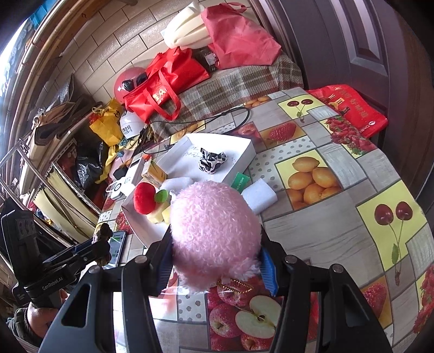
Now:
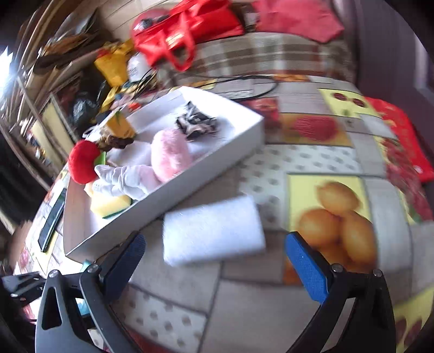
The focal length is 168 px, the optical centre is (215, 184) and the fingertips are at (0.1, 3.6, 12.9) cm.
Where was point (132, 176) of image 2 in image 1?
[193, 193]
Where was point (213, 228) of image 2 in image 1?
[249, 198]
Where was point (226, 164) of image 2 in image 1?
[241, 171]
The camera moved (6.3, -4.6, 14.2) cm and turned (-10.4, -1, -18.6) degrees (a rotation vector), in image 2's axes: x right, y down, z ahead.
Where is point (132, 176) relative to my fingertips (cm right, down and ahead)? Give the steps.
Match in image 1: (193, 193)
Lens distortion: too large to triangulate
Depth by eye ≈ 16.3 cm
Right of the camera ≈ -8.8 cm
Down from the camera ≈ -0.8 cm
Offset = (right, down, depth) - fingertips = (-8.8, -0.8, 16.3) - (0.1, 3.6, 12.9) = (-8.9, -4.4, 3.4) cm
Is that point where the fingertips would close? no
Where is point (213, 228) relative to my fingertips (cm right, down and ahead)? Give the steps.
Match in image 1: (249, 198)
Lens distortion: small
Corrected for the turn = (249, 198) rotated by (10.4, 1, 18.6) degrees = (251, 179)
Shift in y = 179 - 228 = -49 px
Pixels from centre = 179 - 184 = -5 px
Depth = (focal length * move down - pixels from centre * move ahead) / shift = (168 * (-4.6) - (-5) * 14.2) / (-49) = (-772.8 - (-71)) / (-49) = -701.8 / (-49) = 14.3 cm
Right of the camera = (x - centre x) * depth / focal length = (213 - 215) * 14.3 / 168 = -0.2 cm
Down from the camera = (y - centre y) * depth / focal length = (228 - 184) * 14.3 / 168 = 3.7 cm
Offset = (right, down, depth) - fingertips = (-0.2, 3.7, 14.3) - (0.1, 3.6, 12.9) = (-0.3, 0.1, 1.4) cm
Is that point where the fingertips would close? maybe
